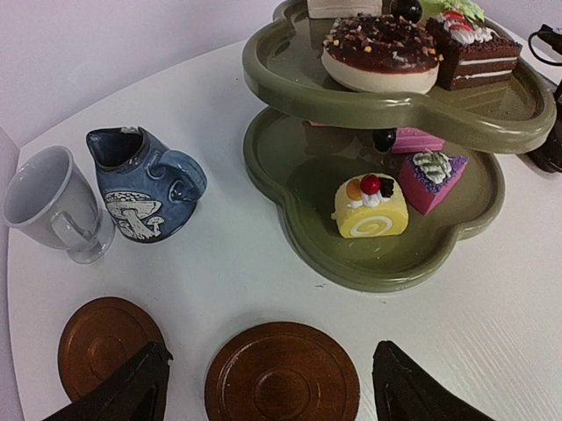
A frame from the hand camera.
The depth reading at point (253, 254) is 25.3 centimeters.
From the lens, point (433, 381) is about 6.4 centimeters away.
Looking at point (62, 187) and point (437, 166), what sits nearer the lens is point (62, 187).
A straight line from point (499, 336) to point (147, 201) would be 32.1 centimeters long.
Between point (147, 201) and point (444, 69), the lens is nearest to point (444, 69).
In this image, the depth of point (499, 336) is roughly 18.6 centimeters.
